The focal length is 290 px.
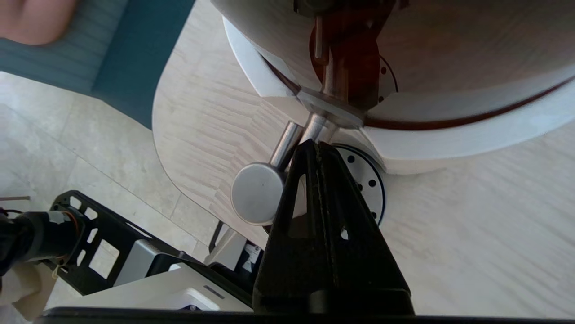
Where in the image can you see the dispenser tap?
(287, 148)

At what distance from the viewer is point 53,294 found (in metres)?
1.705

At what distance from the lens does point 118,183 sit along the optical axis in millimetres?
1594

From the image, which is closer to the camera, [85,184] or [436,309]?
[436,309]

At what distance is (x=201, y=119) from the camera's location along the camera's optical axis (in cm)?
43.9

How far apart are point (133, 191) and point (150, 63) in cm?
85.8

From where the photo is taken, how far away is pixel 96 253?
0.557m

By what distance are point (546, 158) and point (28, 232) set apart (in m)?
0.738

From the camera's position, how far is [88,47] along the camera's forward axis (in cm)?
95.1

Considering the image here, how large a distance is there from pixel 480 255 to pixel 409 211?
0.264ft

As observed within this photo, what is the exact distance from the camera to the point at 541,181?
286 millimetres

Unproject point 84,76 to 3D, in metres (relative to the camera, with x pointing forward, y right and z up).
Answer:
(0.983, -0.700, 0.304)

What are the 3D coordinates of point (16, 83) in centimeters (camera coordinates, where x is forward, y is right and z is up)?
(200.0, -189.3, 56.9)

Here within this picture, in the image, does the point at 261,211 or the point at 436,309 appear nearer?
the point at 261,211

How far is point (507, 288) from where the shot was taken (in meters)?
0.289

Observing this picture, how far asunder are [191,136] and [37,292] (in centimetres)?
206.9

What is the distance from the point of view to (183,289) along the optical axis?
1.424ft

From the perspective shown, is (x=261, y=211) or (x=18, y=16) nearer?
(x=261, y=211)
